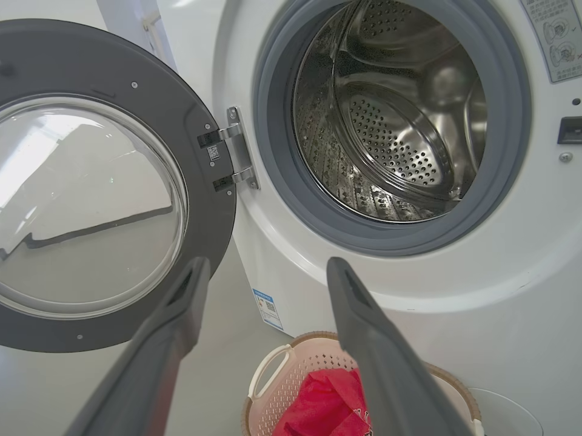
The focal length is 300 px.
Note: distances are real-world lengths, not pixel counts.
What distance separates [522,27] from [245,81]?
0.323m

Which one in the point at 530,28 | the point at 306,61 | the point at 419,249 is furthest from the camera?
the point at 306,61

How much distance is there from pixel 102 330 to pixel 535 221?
0.560 m

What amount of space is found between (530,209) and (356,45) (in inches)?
19.23

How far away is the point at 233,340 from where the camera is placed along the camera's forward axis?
719 mm

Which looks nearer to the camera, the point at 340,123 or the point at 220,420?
the point at 220,420

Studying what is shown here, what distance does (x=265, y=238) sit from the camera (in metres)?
0.556

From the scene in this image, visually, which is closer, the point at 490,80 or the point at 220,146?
the point at 490,80

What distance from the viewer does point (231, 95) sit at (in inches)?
18.44

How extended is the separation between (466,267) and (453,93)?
0.379 meters

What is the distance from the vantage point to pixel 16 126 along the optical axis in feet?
1.022

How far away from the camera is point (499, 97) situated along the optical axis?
274 millimetres

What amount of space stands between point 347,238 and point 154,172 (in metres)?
0.304

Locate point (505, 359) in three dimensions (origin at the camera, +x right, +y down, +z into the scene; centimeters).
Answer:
(25.2, 16.7, 36.6)

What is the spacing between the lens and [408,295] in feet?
1.424

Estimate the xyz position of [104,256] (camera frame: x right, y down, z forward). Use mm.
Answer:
(-264, 55, 394)

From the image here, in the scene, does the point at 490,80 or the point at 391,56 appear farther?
the point at 391,56

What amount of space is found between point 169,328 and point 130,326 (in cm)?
45.7

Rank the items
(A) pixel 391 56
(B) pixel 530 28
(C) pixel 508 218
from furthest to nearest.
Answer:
(A) pixel 391 56 > (C) pixel 508 218 > (B) pixel 530 28

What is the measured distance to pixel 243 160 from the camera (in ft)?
1.674

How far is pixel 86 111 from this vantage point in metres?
0.352

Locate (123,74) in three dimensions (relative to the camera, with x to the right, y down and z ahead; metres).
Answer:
(-0.223, -0.193, 0.372)

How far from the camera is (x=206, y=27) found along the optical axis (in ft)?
1.352
